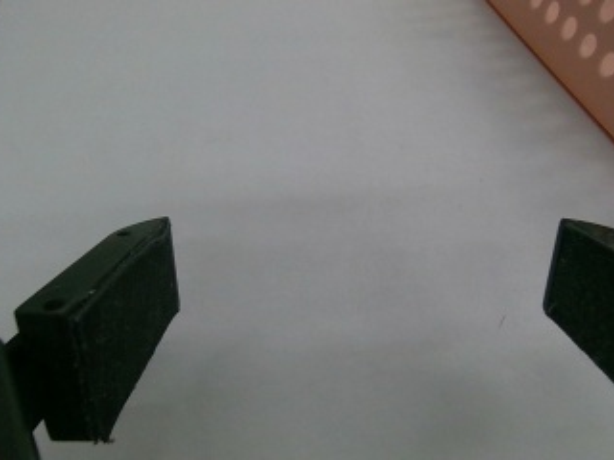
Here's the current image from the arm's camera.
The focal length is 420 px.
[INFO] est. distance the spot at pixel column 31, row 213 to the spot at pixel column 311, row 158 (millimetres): 103
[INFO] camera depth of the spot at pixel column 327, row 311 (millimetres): 132
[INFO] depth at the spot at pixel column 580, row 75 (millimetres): 197
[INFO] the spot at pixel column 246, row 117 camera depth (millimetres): 181
